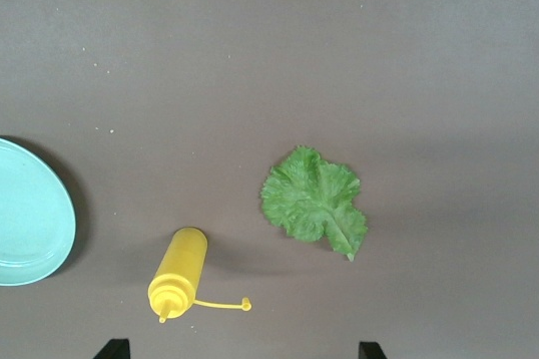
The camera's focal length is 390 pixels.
Prompt: fingertip offset to the leaf in gripper frame? Round it.
Response: Right by 6 cm; up by 4 cm; forward by 34 cm.

Prompt: how much do we shift the wrist sideways to center the fingers on the yellow squeeze bottle
Round it.
Response: Left by 9 cm.

Prompt: In this picture, how far from the camera is the yellow squeeze bottle? Round it.
Response: 38 cm.

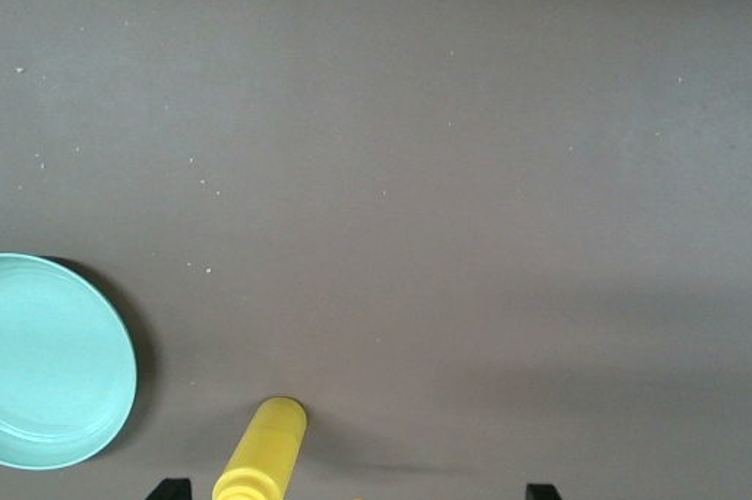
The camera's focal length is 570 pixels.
Prompt: how much do we shift the wrist sideways to center the fingers on the yellow squeeze bottle
Round it.
Response: Left by 9 cm.

Prompt: In this picture, how far from the camera is the yellow squeeze bottle? Round it.
Response: 38 cm.

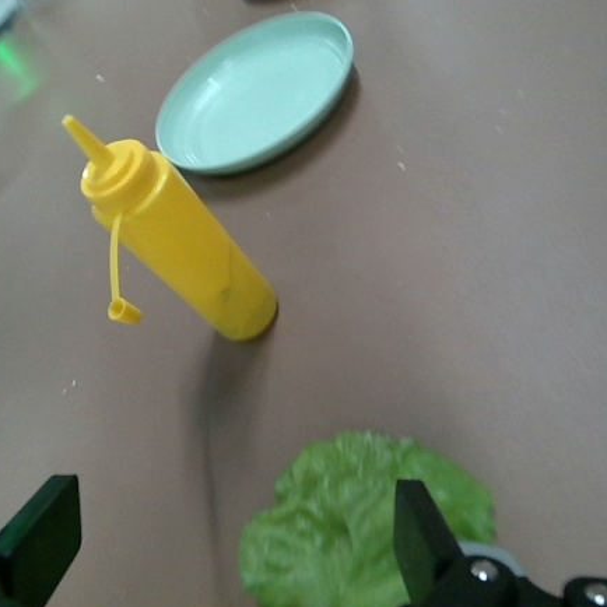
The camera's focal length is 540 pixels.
Prompt: how much do we shift the wrist sideways to center the fingers on the yellow bottle
Round it.
Response: Left by 5 cm.

Prompt: In this picture, how far from the camera is the mint-green plate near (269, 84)? Round it.
Response: 51 cm.

